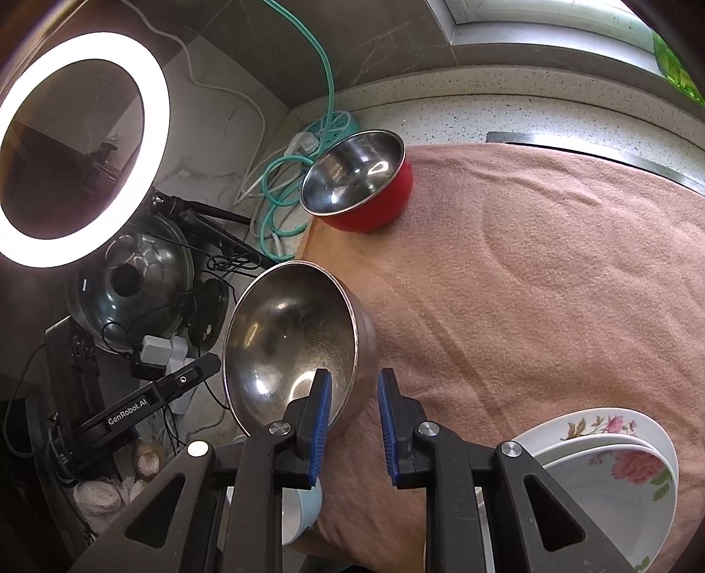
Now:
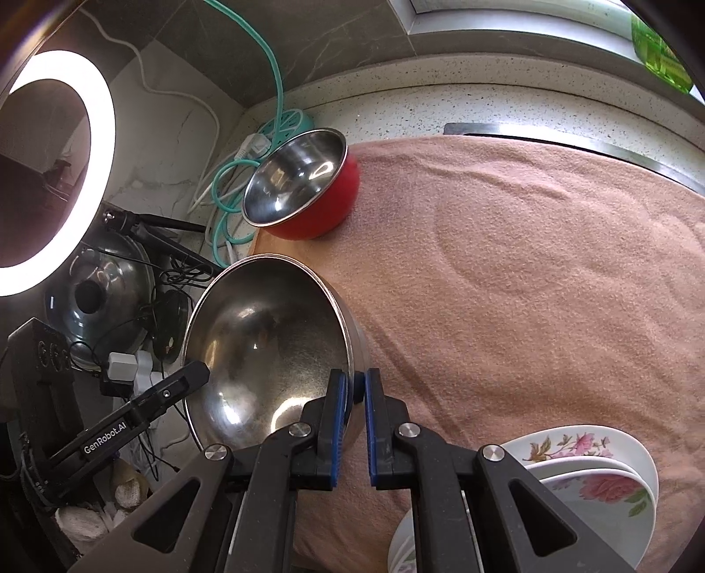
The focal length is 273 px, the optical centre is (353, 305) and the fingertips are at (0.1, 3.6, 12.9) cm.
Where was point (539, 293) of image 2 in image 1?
[575, 288]
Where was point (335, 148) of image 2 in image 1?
[392, 149]
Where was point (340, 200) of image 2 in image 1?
[397, 197]
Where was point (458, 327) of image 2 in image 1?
[503, 316]
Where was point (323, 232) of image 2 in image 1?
[378, 227]
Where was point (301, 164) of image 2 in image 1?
[357, 161]
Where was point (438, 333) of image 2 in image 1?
[486, 321]
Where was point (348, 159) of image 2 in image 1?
[405, 159]
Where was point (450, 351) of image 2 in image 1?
[497, 337]
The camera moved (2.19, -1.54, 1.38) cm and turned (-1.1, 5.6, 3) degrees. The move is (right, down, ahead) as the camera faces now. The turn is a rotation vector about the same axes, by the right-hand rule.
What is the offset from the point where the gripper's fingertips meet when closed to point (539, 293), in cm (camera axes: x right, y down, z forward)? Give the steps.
In image 1: (575, 288)
Lens distortion: too large to triangulate
Depth by eye: about 15.1 cm
Right of the camera: about 12.4 cm
Down from the camera: about -0.8 cm
Offset = (right, down, depth) - fingertips = (12.4, -0.8, 15.1) - (0.1, 3.6, 12.9) = (12.3, -4.4, 2.2) cm
Would the fingertips close on that exact spot? no
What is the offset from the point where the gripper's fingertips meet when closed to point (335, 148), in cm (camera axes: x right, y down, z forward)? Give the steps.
In image 1: (392, 149)
Lens distortion: too large to triangulate
Depth by eye: about 21.3 cm
Right of the camera: about -1.6 cm
Down from the camera: about -14.0 cm
Offset = (right, down, depth) - fingertips = (-1.6, -14.0, 21.3) - (0.1, 3.6, 12.9) = (-1.7, -17.6, 8.4) cm
Would the fingertips close on that exact spot? no
